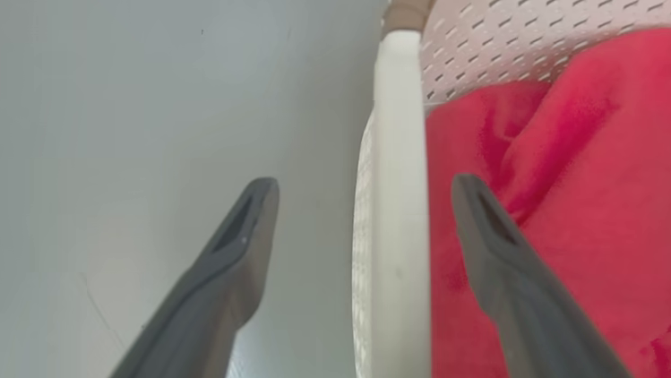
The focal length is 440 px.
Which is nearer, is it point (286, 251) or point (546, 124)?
point (546, 124)

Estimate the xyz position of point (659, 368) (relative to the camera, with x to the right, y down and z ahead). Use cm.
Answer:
(12.1, 6.8, 16.0)

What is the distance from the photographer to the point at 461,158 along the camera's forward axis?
19.8cm

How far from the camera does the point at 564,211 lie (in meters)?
0.164

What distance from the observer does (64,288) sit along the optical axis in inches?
9.43

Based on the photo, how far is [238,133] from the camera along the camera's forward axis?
25.3 cm

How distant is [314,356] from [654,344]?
6.27 inches

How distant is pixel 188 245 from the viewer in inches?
9.72

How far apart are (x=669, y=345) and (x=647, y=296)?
0.021 meters

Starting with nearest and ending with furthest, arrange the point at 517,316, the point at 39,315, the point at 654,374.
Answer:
the point at 517,316 < the point at 654,374 < the point at 39,315

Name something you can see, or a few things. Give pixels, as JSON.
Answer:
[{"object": "white side handle", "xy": [400, 218]}]

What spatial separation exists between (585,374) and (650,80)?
164 millimetres

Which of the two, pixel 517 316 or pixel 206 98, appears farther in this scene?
pixel 206 98

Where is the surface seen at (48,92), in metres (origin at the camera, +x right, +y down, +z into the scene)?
(-0.161, -0.054, 0.247)

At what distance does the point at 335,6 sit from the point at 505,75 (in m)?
0.117

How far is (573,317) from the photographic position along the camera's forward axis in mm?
63

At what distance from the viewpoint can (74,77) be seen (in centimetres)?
24.9

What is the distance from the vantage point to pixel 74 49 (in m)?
0.250
